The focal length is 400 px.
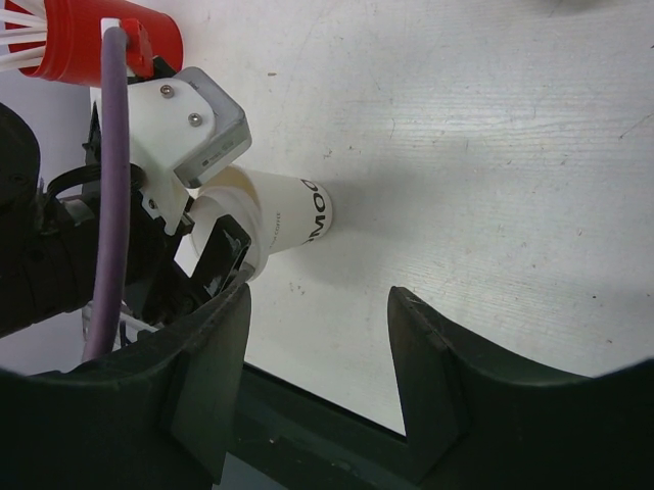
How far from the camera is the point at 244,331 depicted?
14.2 cm

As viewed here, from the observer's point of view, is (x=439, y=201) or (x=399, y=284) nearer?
(x=439, y=201)

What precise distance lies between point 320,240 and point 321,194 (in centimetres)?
5.2

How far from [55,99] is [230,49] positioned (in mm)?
389

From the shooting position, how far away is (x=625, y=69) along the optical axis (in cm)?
26.0

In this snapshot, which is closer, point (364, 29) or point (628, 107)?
point (628, 107)

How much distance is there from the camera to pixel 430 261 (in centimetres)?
35.5

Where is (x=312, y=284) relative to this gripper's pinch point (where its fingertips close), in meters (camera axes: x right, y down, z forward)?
(-0.011, 0.025, 0.286)

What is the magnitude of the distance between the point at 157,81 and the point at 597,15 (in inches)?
11.10

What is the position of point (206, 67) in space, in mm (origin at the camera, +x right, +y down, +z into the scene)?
(-143, -213, 484)

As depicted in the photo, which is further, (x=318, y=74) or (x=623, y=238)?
(x=318, y=74)

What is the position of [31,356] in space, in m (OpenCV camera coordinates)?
(-0.513, 0.198, 0.694)

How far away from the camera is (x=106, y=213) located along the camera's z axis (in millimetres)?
141

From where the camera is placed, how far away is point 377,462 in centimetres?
41.5

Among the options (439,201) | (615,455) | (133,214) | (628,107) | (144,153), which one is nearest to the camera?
(615,455)

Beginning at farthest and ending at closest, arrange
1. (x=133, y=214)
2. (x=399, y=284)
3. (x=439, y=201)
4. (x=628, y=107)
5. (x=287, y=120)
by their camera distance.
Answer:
(x=287, y=120)
(x=399, y=284)
(x=439, y=201)
(x=628, y=107)
(x=133, y=214)

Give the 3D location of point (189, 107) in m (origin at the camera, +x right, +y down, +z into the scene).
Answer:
(-0.062, -0.062, 0.182)

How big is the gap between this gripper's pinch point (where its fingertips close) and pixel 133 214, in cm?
12.2

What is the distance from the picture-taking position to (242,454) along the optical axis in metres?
0.54

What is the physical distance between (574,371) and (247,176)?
292mm

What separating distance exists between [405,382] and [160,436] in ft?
0.24

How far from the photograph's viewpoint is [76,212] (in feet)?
0.66

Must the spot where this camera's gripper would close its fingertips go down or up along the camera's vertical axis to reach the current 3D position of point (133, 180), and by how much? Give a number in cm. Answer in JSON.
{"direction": "up", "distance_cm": 5.1}

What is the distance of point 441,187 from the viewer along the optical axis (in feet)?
1.12

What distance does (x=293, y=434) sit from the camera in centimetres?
47.9

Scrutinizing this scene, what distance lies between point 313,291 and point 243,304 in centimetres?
29.9

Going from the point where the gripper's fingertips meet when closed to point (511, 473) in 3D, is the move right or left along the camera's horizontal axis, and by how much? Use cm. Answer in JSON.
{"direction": "right", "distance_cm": 3.1}
